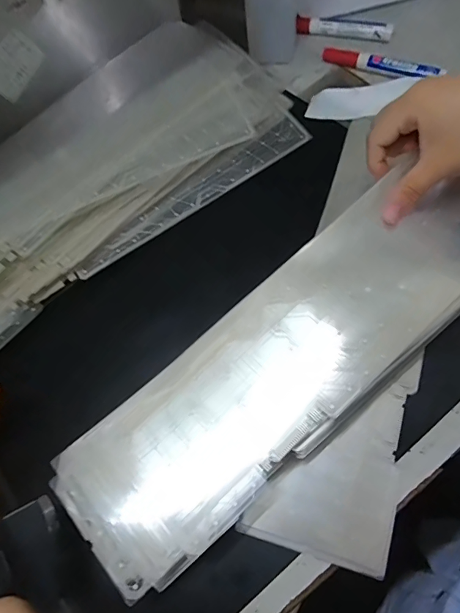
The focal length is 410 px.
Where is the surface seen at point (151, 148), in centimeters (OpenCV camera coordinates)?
(-7.5, -14.9, 41.5)

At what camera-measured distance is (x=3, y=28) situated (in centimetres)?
41.6

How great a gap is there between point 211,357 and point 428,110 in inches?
10.00

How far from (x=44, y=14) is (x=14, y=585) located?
0.503 meters

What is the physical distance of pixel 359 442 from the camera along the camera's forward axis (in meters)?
0.306

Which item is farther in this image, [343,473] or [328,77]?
[328,77]

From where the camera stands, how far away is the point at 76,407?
44.9 cm

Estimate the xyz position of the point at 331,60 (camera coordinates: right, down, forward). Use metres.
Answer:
(0.123, -0.292, 0.523)

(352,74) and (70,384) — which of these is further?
(352,74)

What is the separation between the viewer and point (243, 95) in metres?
0.446

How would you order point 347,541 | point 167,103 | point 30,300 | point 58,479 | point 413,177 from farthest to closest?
point 167,103 → point 30,300 → point 413,177 → point 58,479 → point 347,541

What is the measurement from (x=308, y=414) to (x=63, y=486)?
0.652ft

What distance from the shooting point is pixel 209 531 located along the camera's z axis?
271 millimetres

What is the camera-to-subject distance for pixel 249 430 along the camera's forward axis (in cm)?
29.8

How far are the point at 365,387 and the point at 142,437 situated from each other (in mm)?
177

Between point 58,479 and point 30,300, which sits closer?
point 58,479

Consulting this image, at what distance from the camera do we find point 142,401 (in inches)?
12.92

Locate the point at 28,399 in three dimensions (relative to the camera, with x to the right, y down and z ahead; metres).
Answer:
(-0.206, 0.097, 0.416)

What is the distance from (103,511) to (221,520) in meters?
0.093

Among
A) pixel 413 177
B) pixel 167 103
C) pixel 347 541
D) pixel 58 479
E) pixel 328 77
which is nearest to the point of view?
pixel 347 541

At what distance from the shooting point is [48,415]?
42.5 centimetres

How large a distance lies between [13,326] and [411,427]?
0.367 metres

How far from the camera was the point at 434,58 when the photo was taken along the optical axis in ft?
2.008
